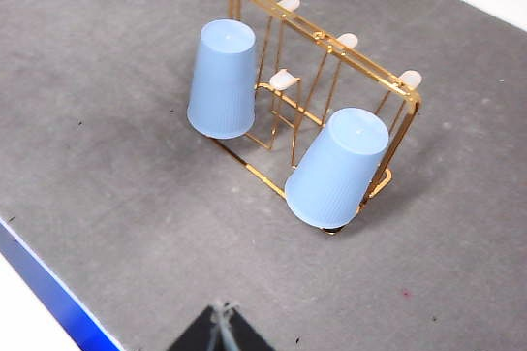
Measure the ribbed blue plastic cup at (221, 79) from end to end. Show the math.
Physical span ~ 12.2 cm
Edges: (220, 138), (223, 20)
Apparent span = sqrt((223 - 220)**2 + (138 - 20)**2) = 118 px
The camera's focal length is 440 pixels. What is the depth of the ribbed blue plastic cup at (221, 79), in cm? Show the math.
Distance from the camera = focal length * physical span / apparent span = 440 * 12.2 / 118 = 45.5 cm
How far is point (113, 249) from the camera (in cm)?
48.6
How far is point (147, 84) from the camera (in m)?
0.61
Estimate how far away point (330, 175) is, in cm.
40.7
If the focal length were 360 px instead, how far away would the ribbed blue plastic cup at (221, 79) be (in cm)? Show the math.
Distance from the camera = focal length * physical span / apparent span = 360 * 12.2 / 118 = 37.2 cm
